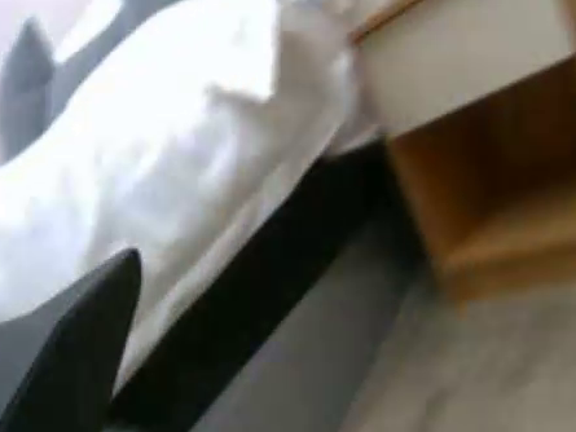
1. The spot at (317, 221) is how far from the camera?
1.16 metres
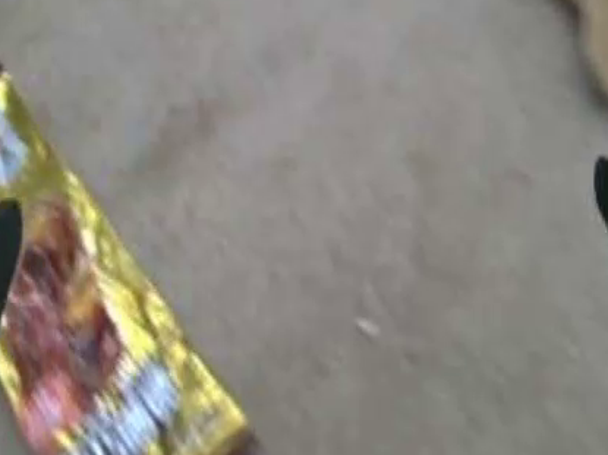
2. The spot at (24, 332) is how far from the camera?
0.31 metres
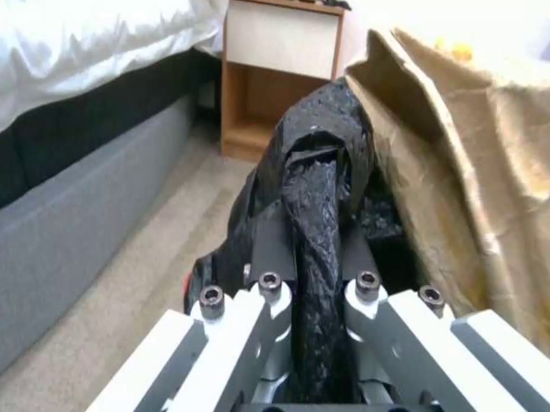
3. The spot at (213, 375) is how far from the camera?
0.06 metres
